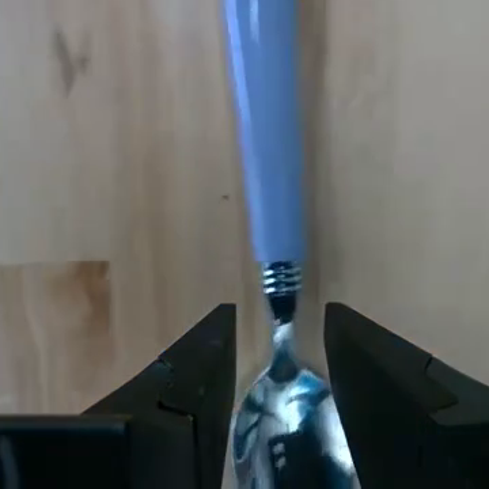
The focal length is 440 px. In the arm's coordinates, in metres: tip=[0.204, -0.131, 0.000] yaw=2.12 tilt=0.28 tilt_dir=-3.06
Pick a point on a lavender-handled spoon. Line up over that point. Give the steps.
Lavender-handled spoon: at (269, 204)
Going straight down, the gripper lands at: (278, 315)
Error right in the image ~ -0.003 m
Error up in the image ~ 0.030 m
Image right, in the arm's axes = (cos(yaw), sin(yaw)) = (cos(2.12), sin(2.12)) = (-0.522, 0.853)
Image up, in the arm's axes = (-sin(yaw), cos(yaw)) = (-0.853, -0.522)
Move = error right * image right + error up * image up = -0.003 * (-0.522, 0.853) + 0.030 * (-0.853, -0.522) = (-0.024, -0.018) m
New position = tip + move = (0.204, -0.131) + (-0.024, -0.018) = (0.180, -0.149) m
Length of the move = sqrt((-0.024)**2 + (-0.018)**2) = 0.030 m
Lined up before moving (within 0.02 m)? 0.030 >= 0.02, so no
